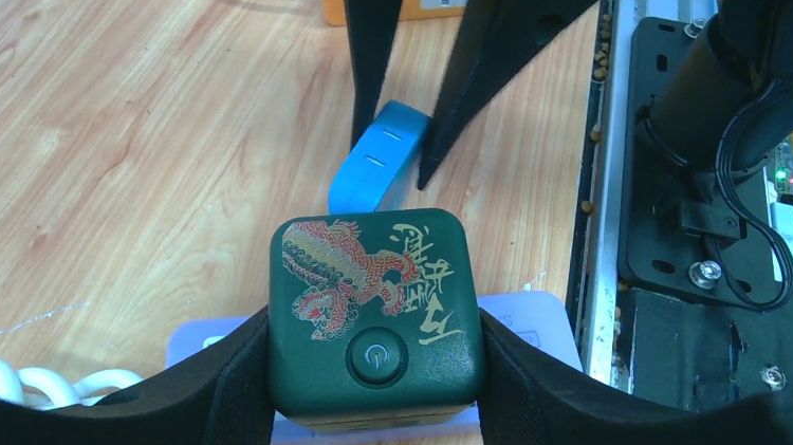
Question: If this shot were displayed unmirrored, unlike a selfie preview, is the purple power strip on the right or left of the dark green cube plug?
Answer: Right.

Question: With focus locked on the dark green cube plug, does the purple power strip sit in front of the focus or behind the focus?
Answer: Behind the focus.

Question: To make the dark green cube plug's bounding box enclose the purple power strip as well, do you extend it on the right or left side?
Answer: Right.

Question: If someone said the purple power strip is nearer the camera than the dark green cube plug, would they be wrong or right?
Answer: Wrong.

